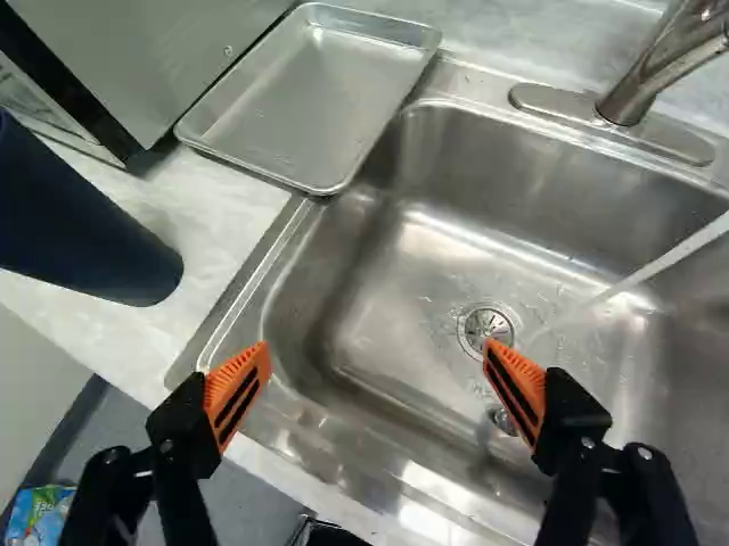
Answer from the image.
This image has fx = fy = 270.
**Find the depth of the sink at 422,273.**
46.9cm

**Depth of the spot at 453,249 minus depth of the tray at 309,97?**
12.4cm

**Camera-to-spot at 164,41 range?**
26.7cm

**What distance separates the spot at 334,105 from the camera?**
34.2cm

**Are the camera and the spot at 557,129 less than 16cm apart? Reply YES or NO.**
NO

